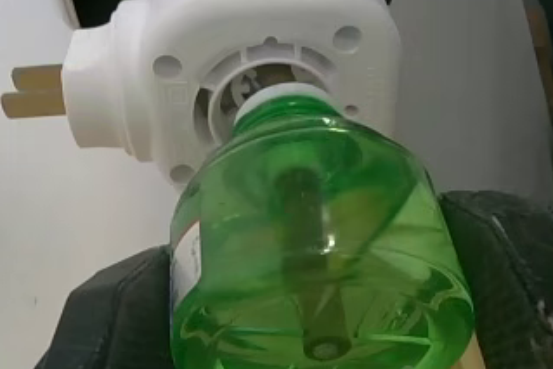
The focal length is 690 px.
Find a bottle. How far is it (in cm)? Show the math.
Location: (323, 304)
Endpoints: (172, 251), (455, 251)
Span in pixels = 455 - 172 = 283 px
True span: about 4.0 cm
Distance from the camera = focal length * true span / span in pixels = 690 * 4.0 / 283 = 9.8 cm
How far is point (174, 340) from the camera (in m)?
0.094
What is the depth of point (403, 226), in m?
0.093
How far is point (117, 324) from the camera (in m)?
0.080
